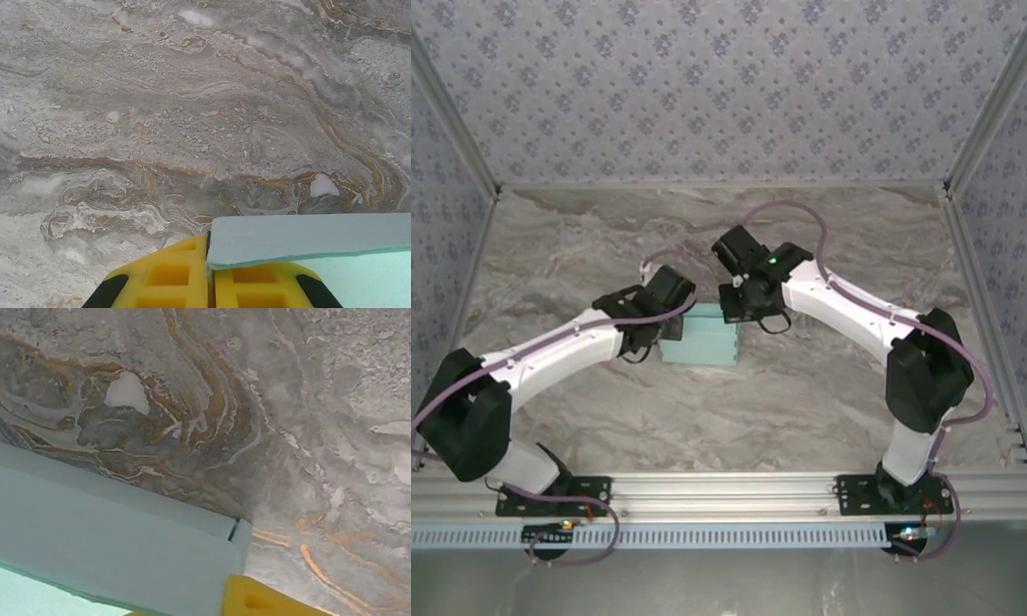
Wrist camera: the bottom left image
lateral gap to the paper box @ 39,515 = Left: 0.033m.
